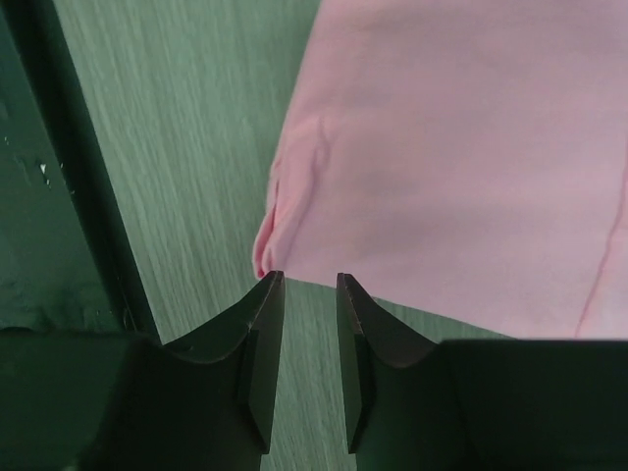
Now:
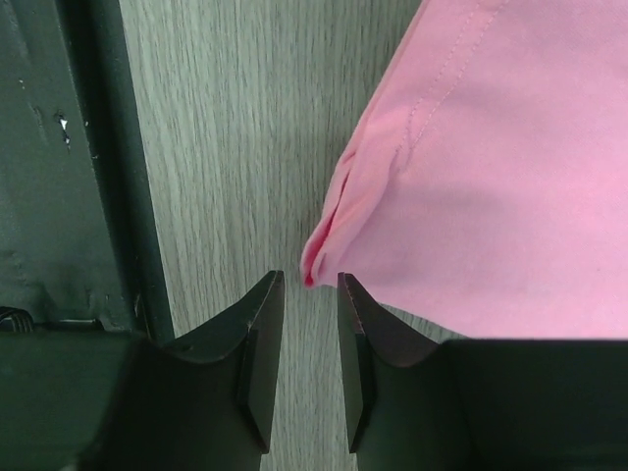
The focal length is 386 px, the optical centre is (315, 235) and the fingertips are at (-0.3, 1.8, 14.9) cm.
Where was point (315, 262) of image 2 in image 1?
[263, 256]
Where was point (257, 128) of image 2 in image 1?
[200, 150]
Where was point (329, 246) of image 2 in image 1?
[273, 241]
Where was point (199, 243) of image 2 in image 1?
[169, 255]
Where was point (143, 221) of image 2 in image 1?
[121, 242]
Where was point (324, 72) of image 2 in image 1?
[245, 97]
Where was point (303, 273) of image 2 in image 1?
[255, 267]
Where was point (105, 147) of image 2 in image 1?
[79, 183]
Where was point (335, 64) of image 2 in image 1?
[253, 89]
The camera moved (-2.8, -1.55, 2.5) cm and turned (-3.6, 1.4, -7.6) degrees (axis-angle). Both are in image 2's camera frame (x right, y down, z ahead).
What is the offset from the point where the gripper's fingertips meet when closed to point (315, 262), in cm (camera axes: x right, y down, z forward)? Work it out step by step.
Match in image 1: (263, 256)
Lens distortion: small
Corrected for the turn = (263, 256) rotated by (3.6, -1.4, 7.6) degrees = (253, 224)
Disparity in x = 253 - 315 = -62 px
Pixels from centre = 253 - 315 = -62 px
Depth = (focal length · move right - pixels from centre · move ahead) / disparity = (386 · (-2.8) - (-62) · 2.5) / (-62) = (-1080.8 - (-155)) / (-62) = -925.8 / (-62) = 14.9 cm
Right of the camera = (x - centre x) · depth / focal length = (315 - 315) · 14.9 / 386 = 0.0 cm
Down from the camera = (y - centre y) · depth / focal length = (262 - 235) · 14.9 / 386 = 1.0 cm
From the fingertips = (right, down, depth) - fingertips = (0.0, 1.0, 14.9) - (-0.3, 1.8, 14.9) = (0.3, -0.8, 0.0) cm
Is that point where the fingertips would close? maybe
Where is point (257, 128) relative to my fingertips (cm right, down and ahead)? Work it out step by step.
Match in image 1: (200, 150)
Lens distortion: small
Corrected for the turn = (200, 150) rotated by (3.6, -1.4, 7.6) degrees = (202, 108)
Disparity in x = 202 - 257 = -55 px
Pixels from centre = 202 - 315 = -113 px
Depth = (focal length · move right - pixels from centre · move ahead) / disparity = (386 · (-2.8) - (-113) · 2.5) / (-55) = (-1080.8 - (-282.5)) / (-55) = -798.3 / (-55) = 14.5 cm
Right of the camera = (x - centre x) · depth / focal length = (257 - 315) · 14.5 / 386 = -2.2 cm
Down from the camera = (y - centre y) · depth / focal length = (128 - 235) · 14.5 / 386 = -4.0 cm
From the fingertips = (right, down, depth) - fingertips = (-2.2, -4.0, 14.5) - (-0.3, 1.8, 14.9) = (-1.9, -5.8, -0.4) cm
Is that point where the fingertips would close? no
